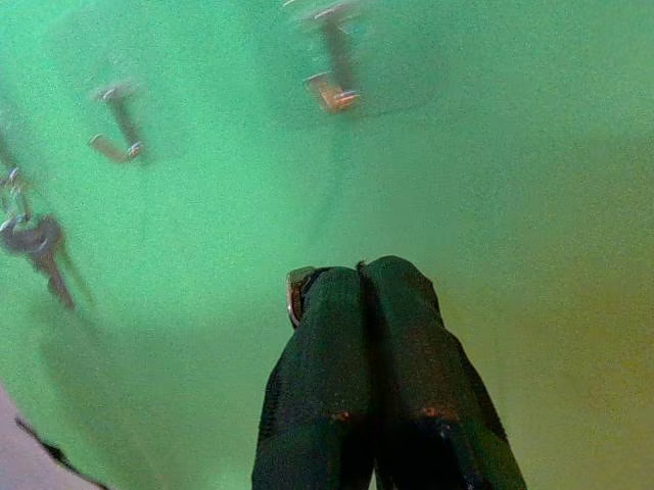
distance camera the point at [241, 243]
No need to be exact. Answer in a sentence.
Looking through the camera, the point at [241, 243] is about 7 inches away.
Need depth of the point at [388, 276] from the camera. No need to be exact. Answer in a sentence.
From where the picture was taken, the point at [388, 276] is about 3 inches away.
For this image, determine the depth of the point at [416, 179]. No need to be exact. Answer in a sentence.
Measured from the camera, the point at [416, 179] is 5 inches away.
